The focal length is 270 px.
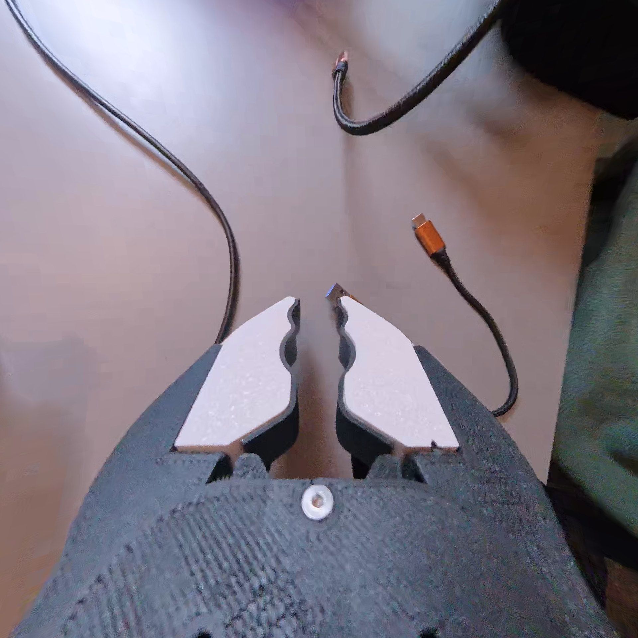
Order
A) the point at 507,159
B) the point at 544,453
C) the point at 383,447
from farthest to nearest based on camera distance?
the point at 507,159 > the point at 544,453 > the point at 383,447

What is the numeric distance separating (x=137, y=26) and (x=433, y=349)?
0.266 meters

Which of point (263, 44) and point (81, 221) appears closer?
point (81, 221)

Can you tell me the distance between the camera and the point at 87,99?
0.474 ft

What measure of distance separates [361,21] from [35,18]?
19.8 cm

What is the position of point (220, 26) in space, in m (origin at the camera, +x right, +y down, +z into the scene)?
(-0.062, -0.183, 0.168)

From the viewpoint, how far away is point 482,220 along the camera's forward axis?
0.675ft

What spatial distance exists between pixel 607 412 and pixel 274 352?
261 mm

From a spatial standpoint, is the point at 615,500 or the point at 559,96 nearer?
the point at 615,500

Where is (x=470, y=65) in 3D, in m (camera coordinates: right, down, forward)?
(0.124, -0.207, 0.219)

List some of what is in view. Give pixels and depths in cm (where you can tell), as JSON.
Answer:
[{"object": "thin black cable", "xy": [225, 224]}, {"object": "USB-C plug", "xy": [428, 238], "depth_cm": 18.5}]

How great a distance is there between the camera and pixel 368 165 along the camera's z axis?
0.608 ft

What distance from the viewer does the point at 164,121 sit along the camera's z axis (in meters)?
0.153

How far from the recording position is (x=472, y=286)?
19.7 centimetres

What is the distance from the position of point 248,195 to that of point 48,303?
117 millimetres

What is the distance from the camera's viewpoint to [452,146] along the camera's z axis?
20.6 cm

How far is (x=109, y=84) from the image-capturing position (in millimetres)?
148

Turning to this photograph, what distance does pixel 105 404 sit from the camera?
134 mm
